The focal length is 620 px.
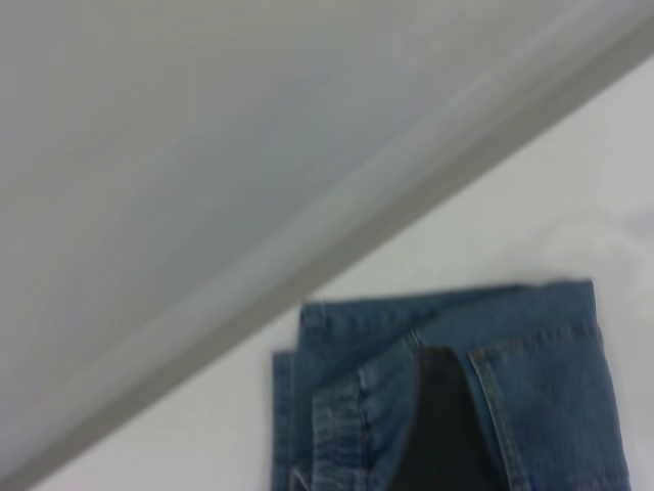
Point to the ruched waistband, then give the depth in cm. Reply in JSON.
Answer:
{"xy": [341, 418], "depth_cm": 52.7}

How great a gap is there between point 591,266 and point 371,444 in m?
0.243

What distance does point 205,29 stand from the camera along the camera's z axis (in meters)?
0.369

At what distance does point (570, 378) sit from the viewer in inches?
19.84

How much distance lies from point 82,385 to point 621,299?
1.556ft

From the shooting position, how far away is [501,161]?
1.979 feet

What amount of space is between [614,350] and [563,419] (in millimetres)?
77

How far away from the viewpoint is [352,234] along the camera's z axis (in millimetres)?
599

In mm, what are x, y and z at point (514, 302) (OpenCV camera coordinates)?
(155, 42, 541)

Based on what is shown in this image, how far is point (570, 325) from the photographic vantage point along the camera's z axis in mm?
523

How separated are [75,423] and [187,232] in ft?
0.722

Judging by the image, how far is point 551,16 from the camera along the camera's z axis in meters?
0.572

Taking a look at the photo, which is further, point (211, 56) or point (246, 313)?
point (246, 313)

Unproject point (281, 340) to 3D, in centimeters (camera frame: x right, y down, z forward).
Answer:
(-4.8, 7.8, 56.8)

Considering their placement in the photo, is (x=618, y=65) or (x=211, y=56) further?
(x=618, y=65)

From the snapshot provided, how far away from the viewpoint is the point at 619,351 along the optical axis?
51.8 cm

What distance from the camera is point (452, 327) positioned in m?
0.540

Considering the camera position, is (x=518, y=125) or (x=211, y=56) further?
(x=518, y=125)

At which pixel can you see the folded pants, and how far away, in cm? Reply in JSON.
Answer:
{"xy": [532, 367], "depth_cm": 51.0}
